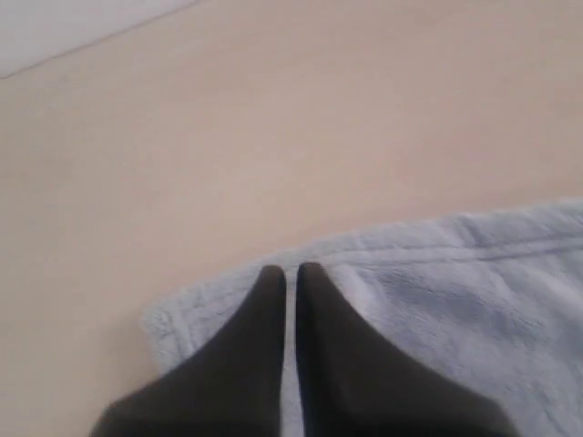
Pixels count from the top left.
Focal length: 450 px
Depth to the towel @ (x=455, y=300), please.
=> 219 mm
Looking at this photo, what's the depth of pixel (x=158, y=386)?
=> 62 mm
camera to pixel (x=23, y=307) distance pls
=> 256 mm
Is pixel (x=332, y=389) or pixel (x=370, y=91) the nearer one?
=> Pixel (x=332, y=389)
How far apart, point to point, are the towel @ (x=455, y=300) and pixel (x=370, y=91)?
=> 138 mm
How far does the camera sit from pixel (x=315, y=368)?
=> 75 mm
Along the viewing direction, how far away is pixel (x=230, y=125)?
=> 291 mm
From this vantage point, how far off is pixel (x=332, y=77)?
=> 295 mm
